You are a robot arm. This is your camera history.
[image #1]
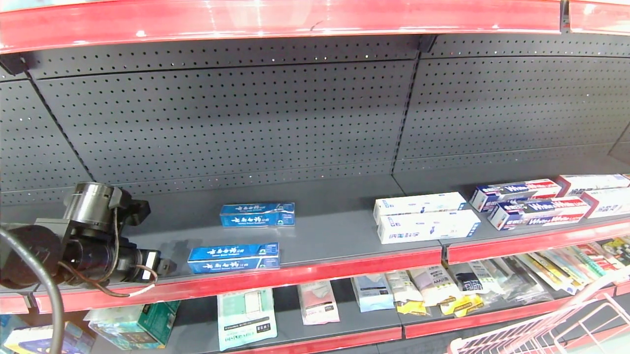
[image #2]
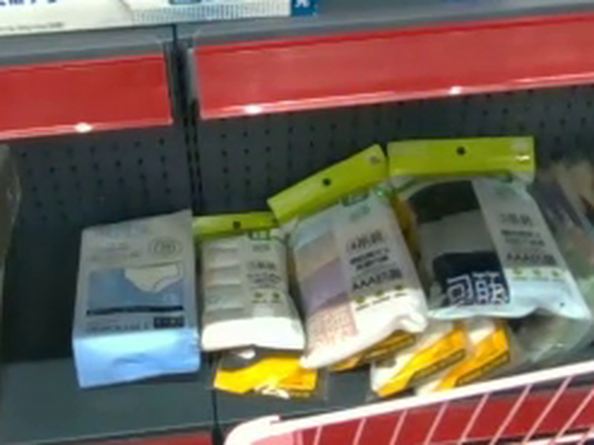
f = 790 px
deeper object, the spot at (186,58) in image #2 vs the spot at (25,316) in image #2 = spot at (25,316) in image #2
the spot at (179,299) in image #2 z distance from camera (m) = 0.774
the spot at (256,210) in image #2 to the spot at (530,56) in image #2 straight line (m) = 0.496
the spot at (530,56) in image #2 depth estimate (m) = 0.462
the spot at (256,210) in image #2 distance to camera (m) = 0.916
